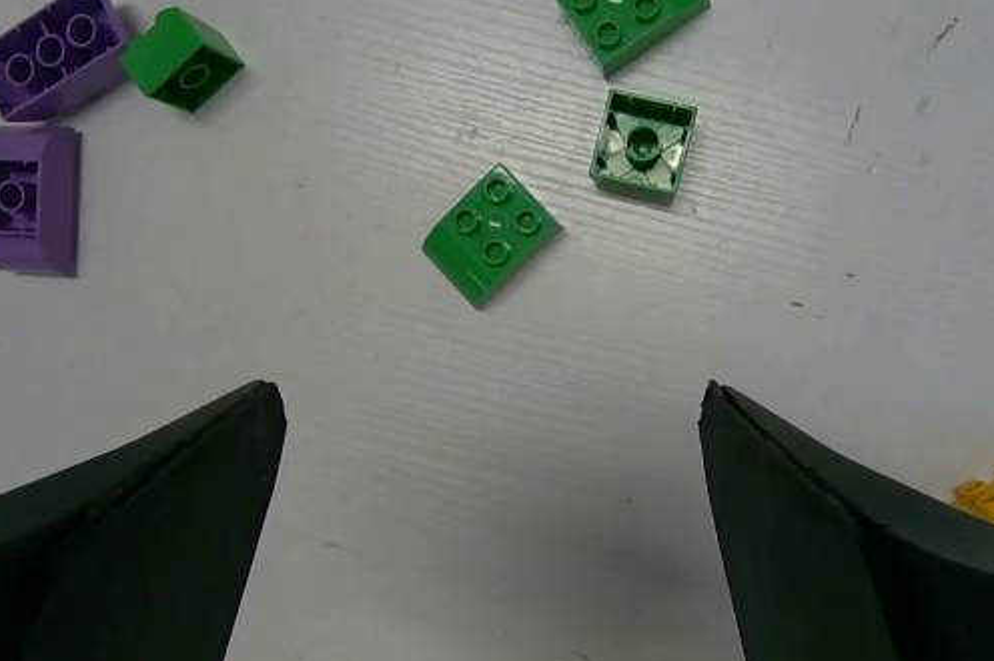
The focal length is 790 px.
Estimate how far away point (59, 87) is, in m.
0.316
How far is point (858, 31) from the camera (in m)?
0.286
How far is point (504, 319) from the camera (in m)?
0.312
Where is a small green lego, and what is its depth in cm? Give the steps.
Pixel: (183, 59)
Edge pixels: (149, 31), (213, 95)
Size in pixels = √((213 - 149)² + (95 - 31)²) = 91 px
Actual size ≈ 3.4 cm
Depth = focal length × actual size / size in pixels = 790 × 3.4 / 91 = 29.5 cm
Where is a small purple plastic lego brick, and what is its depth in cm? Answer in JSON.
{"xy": [53, 63], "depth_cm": 32.3}
